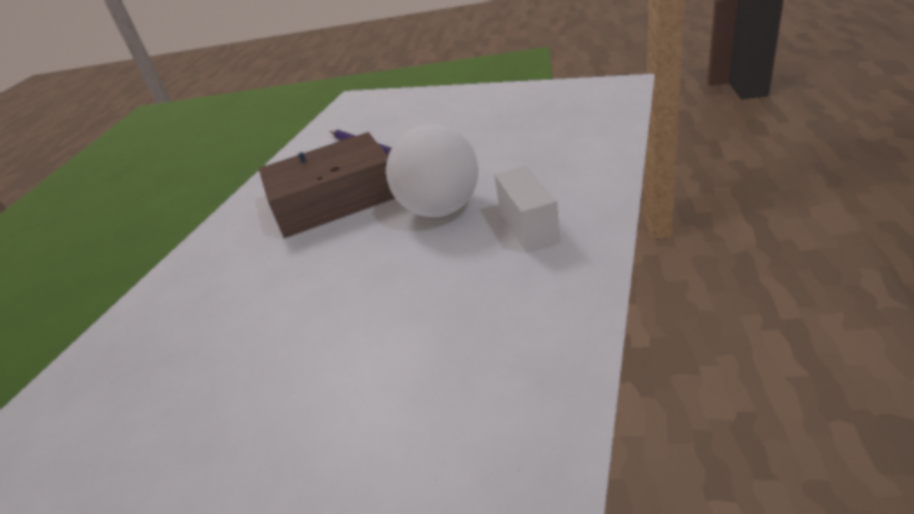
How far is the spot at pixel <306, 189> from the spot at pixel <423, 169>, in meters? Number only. 0.11
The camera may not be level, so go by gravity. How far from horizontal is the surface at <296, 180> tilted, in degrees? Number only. 0
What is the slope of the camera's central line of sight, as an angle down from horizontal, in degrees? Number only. 36
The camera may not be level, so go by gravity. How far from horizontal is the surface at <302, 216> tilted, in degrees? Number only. 90
